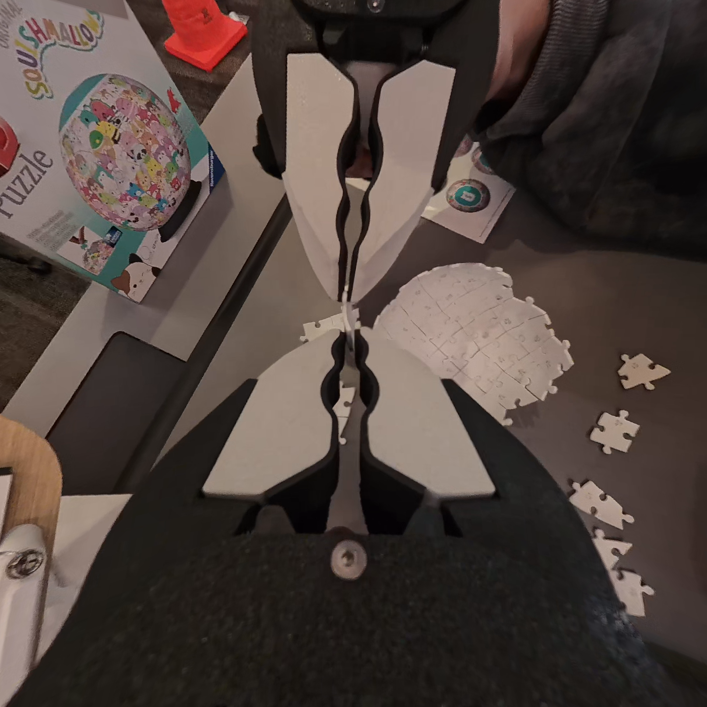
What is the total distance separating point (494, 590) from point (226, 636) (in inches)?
1.56

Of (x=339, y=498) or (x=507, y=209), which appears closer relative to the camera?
(x=339, y=498)

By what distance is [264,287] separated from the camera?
31.7 cm

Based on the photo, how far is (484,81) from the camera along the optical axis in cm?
10.9

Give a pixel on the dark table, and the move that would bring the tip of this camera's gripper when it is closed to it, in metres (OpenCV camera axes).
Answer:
(574, 306), offset (0.210, -0.035, 0.137)

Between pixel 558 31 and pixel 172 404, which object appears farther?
pixel 172 404

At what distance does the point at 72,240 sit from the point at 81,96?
0.342 ft

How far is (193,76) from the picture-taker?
1.37 m

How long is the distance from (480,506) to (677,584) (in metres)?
0.30

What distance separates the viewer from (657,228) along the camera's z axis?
27.3 cm

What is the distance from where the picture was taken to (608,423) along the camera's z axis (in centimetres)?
25.0

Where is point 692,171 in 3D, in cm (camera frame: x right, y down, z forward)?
(27.6, -14.8, 24.2)

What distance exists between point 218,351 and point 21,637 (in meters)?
0.21

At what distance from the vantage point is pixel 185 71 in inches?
54.63

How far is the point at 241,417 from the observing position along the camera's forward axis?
0.08 meters

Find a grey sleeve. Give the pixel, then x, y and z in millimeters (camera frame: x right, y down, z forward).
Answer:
(612,115), at (183, -169, 210)

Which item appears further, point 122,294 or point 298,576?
point 122,294

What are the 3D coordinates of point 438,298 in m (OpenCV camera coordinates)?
(0.066, -0.043, 0.231)

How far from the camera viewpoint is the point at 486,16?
0.346ft
